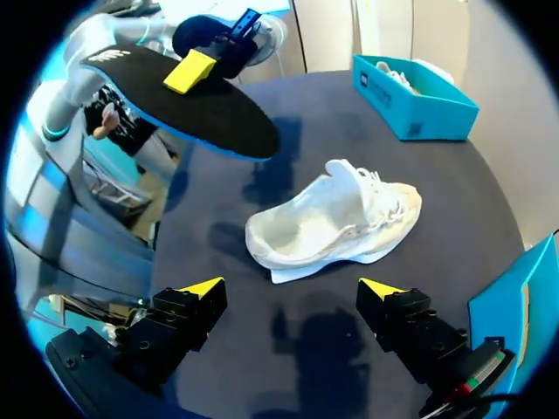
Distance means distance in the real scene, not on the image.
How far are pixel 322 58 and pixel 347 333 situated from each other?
2020 millimetres

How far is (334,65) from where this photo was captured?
1353 mm

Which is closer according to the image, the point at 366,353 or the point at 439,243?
the point at 366,353

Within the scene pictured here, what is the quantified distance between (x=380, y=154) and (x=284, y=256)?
329mm

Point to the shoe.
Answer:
[336,229]

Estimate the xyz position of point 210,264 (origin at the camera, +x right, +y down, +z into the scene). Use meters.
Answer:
(-0.155, 0.095, 0.315)

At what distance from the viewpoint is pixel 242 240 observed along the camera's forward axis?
0.33 metres

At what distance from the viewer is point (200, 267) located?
31.6cm

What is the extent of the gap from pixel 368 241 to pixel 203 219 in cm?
32.5

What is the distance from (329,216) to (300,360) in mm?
226

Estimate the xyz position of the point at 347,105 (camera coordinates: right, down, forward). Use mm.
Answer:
(176, -348, 491)

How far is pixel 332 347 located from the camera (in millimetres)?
219

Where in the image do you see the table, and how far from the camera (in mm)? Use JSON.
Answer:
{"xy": [297, 350], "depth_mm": 225}

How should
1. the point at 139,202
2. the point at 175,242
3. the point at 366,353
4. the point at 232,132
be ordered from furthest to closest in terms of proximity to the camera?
the point at 139,202
the point at 175,242
the point at 366,353
the point at 232,132

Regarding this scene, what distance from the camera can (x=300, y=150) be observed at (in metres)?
0.41

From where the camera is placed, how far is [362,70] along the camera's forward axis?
43.3 cm

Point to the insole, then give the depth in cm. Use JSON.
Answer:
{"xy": [196, 108], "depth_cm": 9.6}

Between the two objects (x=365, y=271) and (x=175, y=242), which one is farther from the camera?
(x=175, y=242)

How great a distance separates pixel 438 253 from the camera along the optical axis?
250 millimetres

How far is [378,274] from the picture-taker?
261 millimetres
